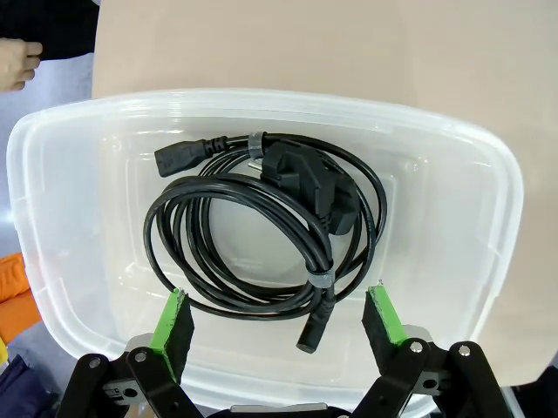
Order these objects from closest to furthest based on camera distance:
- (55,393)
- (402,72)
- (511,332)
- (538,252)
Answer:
(402,72) < (538,252) < (511,332) < (55,393)

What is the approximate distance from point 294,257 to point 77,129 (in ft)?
0.681

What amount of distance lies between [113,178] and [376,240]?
9.51 inches

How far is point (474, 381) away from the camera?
0.073 meters

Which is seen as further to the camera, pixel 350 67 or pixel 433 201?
pixel 433 201

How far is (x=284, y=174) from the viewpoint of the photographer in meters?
0.184

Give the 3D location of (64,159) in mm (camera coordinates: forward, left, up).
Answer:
(212, 173, 45)

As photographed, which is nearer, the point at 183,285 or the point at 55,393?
the point at 183,285

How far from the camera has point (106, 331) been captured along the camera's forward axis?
24.6cm

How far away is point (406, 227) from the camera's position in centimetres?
25.1

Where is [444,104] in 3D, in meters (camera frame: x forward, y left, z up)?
(0.222, -0.135, 0.090)

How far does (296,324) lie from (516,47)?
0.338 metres

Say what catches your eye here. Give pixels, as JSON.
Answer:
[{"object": "cables", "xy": [314, 186]}, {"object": "clear plastic bin", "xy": [453, 226]}]

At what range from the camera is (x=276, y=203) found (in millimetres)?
186

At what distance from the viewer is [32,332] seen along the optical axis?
67.03 inches

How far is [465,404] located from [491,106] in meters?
0.240

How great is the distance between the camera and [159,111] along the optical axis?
15.0 centimetres

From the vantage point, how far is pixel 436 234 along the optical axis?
0.835 feet
